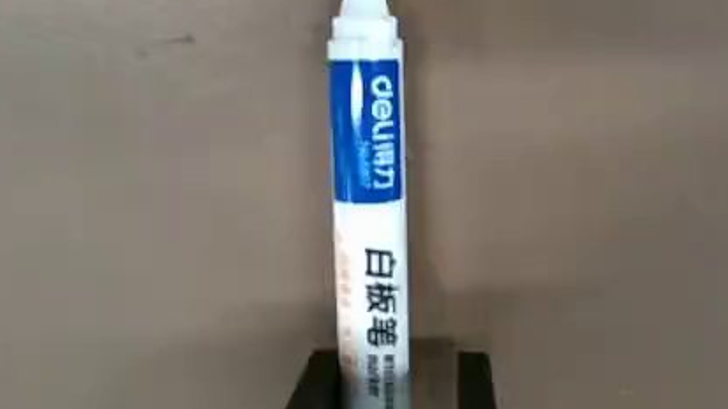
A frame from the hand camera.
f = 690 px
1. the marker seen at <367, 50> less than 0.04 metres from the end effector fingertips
no
